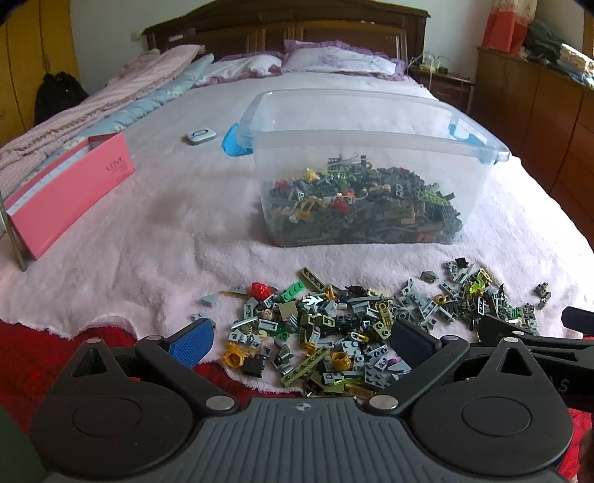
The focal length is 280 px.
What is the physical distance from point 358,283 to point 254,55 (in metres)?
1.843

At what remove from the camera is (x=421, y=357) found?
3.95 inches

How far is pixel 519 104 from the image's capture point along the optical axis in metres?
1.127

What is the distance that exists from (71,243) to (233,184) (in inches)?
11.79

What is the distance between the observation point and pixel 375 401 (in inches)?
2.36

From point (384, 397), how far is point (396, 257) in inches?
10.17

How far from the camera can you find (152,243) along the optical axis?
0.327m

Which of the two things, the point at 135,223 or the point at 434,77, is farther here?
the point at 434,77

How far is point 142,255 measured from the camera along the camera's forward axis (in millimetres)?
312

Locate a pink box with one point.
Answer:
(70,182)

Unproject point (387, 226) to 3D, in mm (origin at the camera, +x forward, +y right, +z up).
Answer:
(303, 94, 32)

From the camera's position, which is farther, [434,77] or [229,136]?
[434,77]

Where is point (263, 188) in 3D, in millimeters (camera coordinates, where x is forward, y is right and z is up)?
(269, -40, 66)

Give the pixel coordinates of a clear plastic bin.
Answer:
(364, 174)

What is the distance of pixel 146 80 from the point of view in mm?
1017

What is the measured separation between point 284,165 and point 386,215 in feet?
0.402

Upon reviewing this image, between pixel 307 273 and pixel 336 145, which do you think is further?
pixel 307 273

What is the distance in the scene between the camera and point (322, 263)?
298mm

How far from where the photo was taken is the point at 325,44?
4.753 feet
